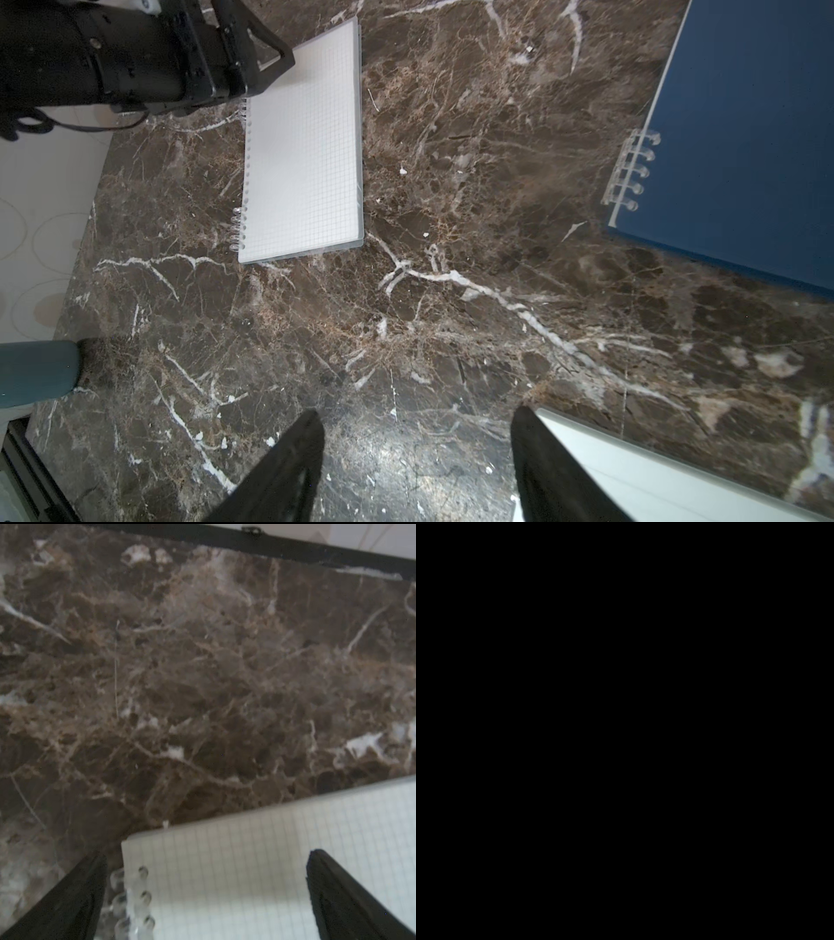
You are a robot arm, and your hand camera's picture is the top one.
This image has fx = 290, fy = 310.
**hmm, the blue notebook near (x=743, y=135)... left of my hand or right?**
right

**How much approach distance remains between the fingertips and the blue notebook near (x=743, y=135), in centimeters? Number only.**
10.3

